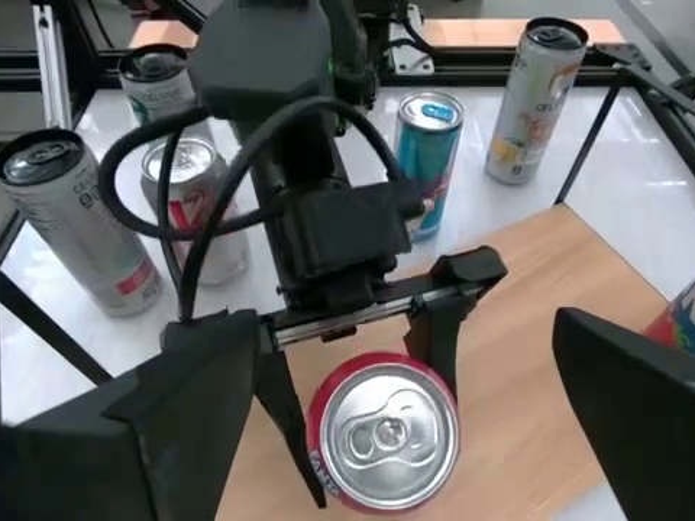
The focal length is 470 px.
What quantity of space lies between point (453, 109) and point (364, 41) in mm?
97

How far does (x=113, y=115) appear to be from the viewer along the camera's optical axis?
58.1 cm

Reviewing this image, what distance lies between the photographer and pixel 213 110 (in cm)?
20.9

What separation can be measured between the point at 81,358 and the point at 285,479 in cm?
14.3

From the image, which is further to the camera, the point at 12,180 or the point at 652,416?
the point at 12,180

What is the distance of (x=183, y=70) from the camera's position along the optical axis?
366 millimetres

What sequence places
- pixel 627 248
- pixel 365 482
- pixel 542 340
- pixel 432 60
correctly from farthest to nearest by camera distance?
1. pixel 432 60
2. pixel 627 248
3. pixel 542 340
4. pixel 365 482

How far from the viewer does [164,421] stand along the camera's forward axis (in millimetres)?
67

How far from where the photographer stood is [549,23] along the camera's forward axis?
431 millimetres

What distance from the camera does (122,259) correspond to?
1.171 feet

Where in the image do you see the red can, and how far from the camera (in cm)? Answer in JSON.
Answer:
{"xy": [382, 426], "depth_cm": 18.8}

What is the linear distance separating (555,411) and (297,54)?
27.3cm

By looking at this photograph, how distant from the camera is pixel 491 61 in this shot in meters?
0.641

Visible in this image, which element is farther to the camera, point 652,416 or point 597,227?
point 597,227

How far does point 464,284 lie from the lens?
25.1cm

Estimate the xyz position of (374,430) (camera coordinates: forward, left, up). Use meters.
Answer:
(0.187, -0.011, -0.068)

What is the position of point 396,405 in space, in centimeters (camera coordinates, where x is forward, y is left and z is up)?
(19.1, -2.0, -6.0)

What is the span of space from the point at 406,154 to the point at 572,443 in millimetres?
242
